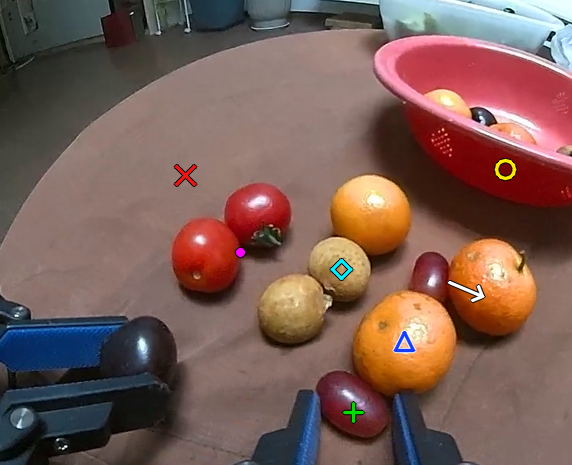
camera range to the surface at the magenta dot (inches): 6.5
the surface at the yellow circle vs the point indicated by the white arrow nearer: point indicated by the white arrow
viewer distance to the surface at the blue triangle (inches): 4.4
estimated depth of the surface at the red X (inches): 9.4
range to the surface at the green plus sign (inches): 4.3
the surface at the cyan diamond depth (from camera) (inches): 5.7
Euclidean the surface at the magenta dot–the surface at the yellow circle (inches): 5.4
